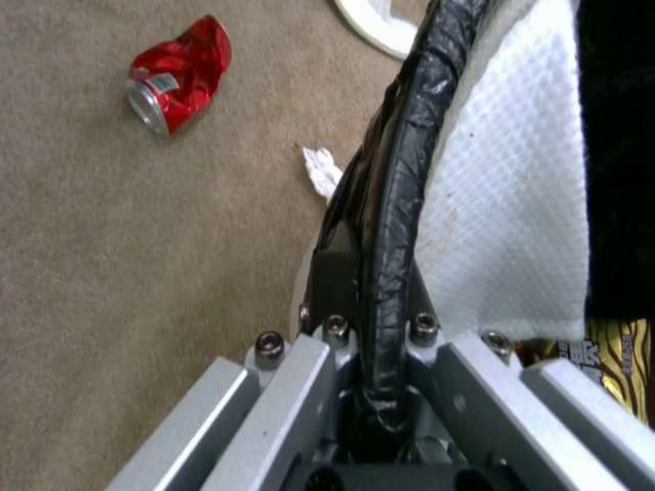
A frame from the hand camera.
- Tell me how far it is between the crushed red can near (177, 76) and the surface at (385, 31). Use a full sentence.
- distance from the crushed red can near (177, 76) to the surface at (385, 31) is roughly 461 mm
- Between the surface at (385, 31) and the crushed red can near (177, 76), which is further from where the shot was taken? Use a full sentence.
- Of the two, the crushed red can near (177, 76) and the surface at (385, 31), the farther is the surface at (385, 31).
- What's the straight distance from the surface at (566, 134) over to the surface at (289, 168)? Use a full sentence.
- A straight line from the surface at (566, 134) to the surface at (289, 168) would be 394 mm long.
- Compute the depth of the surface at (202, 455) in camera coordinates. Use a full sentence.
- The z-distance from the camera to the surface at (202, 455) is 65 mm.
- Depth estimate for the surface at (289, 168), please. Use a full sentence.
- The surface at (289, 168) lies at roughly 471 mm from the camera.
